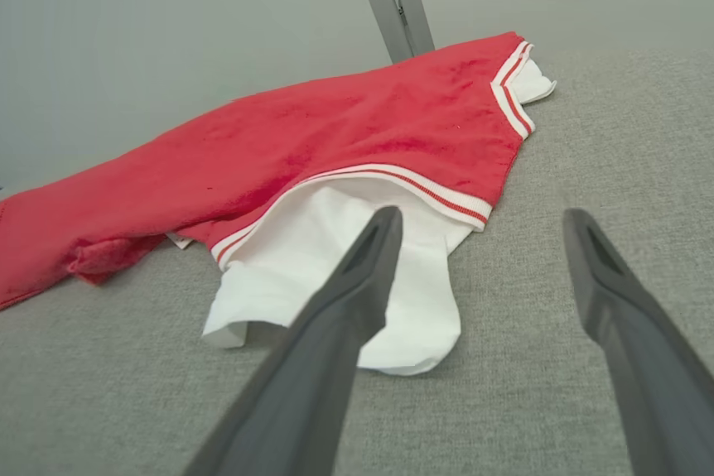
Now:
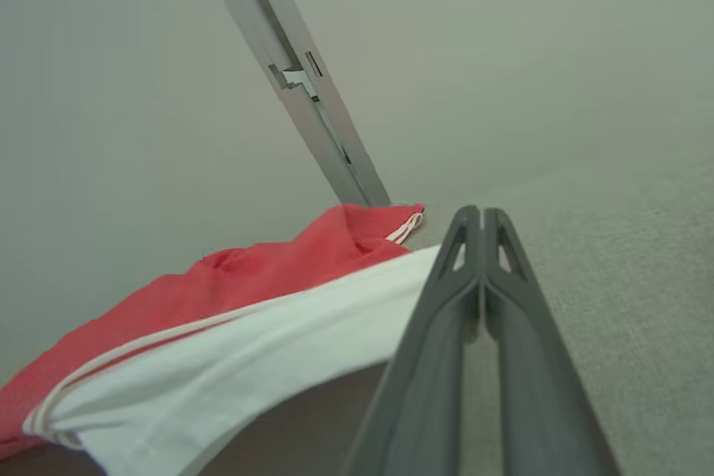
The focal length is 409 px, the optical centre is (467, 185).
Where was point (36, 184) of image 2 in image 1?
[105, 8]
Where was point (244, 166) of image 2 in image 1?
[305, 15]
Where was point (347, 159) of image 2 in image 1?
[403, 18]
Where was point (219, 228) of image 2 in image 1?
[275, 75]
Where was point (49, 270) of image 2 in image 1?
[113, 98]
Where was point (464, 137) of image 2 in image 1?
[523, 11]
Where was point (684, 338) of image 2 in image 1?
out of view
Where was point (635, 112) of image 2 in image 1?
[701, 9]
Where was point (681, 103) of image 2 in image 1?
out of view
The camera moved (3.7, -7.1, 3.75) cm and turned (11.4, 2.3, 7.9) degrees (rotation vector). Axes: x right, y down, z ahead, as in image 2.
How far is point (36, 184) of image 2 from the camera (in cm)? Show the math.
In image 1: (105, 8)
Lens distortion: too large to triangulate
Depth ≈ 60.7 cm
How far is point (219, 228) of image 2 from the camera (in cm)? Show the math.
In image 1: (275, 75)
Lens distortion: small
Corrected for the turn = (275, 75) rotated by (-11.4, -2.3, -7.9) degrees = (252, 185)
Shift in y = 185 - 228 = -43 px
Pixels from centre = 185 - 185 = 0 px
Depth = (focal length * move down - pixels from centre * move ahead) / shift = (409 * (-7.1) - 0 * 3.75) / (-43) = (-2903.9 - 0) / (-43) = -2903.9 / (-43) = 67.5 cm
